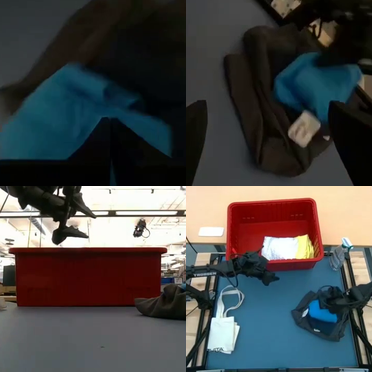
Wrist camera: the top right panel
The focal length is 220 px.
[INFO] longest extent of the small white tag located at (304, 128): 0.054 metres
[INFO] the small white tag located at (304, 128) breadth: 0.037 metres
[INFO] range to the small white tag located at (304, 128): 0.370 metres
